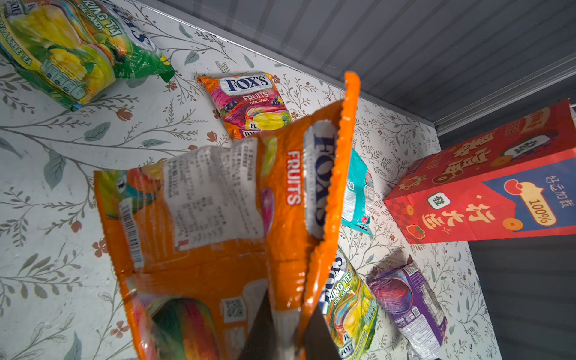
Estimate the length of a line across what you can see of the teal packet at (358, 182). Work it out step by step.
Actual span ≈ 13.0 cm
Edge pixels: (357, 230), (359, 155)
Span in the image = √((359 − 357)² + (230 − 155)²) = 75 px
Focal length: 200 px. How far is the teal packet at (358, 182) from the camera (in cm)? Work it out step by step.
Distance = focal length × actual span ÷ span in the image = 200 × 13.0 ÷ 75 = 34.7 cm
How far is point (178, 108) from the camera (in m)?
0.290
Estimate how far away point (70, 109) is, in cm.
19.6
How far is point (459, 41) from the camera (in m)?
0.440
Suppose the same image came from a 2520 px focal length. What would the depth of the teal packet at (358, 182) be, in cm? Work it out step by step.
Distance = focal length × actual span ÷ span in the image = 2520 × 13.0 ÷ 75 = 436.8 cm
